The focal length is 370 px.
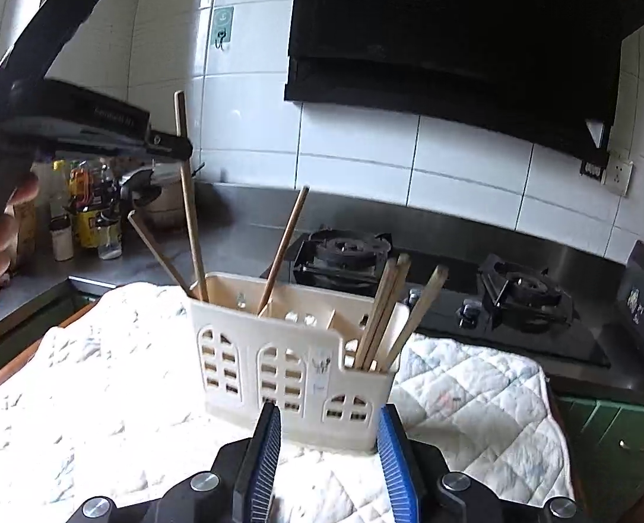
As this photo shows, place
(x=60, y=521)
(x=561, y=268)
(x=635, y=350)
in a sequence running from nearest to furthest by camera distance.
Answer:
(x=60, y=521) < (x=635, y=350) < (x=561, y=268)

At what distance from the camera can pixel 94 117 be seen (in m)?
0.15

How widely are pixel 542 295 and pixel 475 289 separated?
168 mm

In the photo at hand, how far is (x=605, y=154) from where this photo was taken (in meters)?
0.76

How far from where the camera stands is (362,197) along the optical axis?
1.05m

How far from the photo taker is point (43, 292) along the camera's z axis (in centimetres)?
63.2

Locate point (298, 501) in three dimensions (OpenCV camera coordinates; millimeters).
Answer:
(-21, 207, 268)

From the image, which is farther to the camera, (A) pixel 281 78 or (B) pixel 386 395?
(A) pixel 281 78

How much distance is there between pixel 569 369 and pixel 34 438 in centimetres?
81.4

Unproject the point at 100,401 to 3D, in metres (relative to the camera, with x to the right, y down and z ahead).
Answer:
(-0.263, 0.153, 0.350)

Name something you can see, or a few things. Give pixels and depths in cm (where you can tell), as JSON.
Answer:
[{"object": "white quilted cloth", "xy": [30, 453], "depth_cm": 25.4}, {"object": "gripped chopstick", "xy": [189, 204]}, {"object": "white slotted utensil holder", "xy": [291, 361], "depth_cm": 29.6}]

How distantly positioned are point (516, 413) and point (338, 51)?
0.89m

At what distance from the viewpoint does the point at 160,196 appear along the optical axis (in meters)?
0.95

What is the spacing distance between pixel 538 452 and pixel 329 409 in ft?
0.82

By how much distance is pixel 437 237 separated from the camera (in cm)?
101.0

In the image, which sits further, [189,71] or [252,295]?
[189,71]

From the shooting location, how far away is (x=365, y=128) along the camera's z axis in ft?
3.23

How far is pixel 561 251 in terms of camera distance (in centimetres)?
92.0
